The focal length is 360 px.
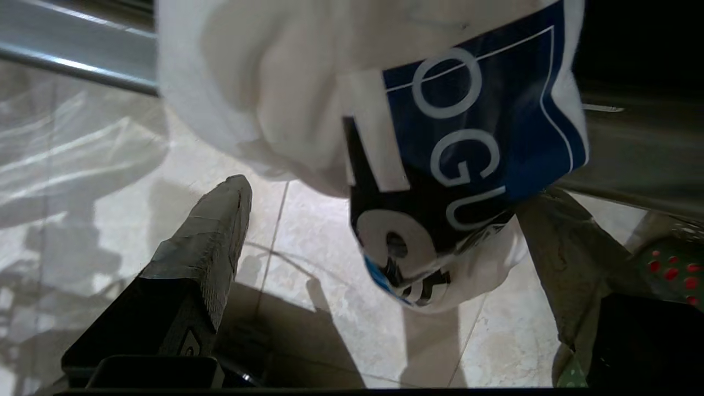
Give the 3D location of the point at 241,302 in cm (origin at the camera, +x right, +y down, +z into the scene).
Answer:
(-17.4, 16.2, 56.6)

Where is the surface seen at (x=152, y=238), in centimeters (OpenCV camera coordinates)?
(-30.2, 6.0, 54.1)

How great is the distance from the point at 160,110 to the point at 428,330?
52.3 cm

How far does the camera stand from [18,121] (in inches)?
19.60

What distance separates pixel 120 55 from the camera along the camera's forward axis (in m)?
0.179

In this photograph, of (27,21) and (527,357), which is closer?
(27,21)

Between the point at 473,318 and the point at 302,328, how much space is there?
27.4 centimetres

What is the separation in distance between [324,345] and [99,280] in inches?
14.31

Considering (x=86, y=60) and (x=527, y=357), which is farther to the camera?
(x=527, y=357)

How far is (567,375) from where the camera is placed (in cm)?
57.5

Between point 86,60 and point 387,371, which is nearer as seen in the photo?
point 86,60

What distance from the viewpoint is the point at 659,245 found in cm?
51.1

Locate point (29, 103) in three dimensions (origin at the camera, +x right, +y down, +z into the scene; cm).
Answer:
(-44.1, -13.1, 49.1)

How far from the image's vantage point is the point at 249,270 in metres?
0.558

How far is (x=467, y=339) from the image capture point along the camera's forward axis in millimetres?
578

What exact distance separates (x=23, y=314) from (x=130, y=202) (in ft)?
0.892

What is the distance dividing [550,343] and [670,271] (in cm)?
19.9

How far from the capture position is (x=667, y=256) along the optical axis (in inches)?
19.33

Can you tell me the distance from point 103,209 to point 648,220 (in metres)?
0.806

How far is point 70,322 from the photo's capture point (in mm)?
573

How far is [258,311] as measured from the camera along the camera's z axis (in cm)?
56.7
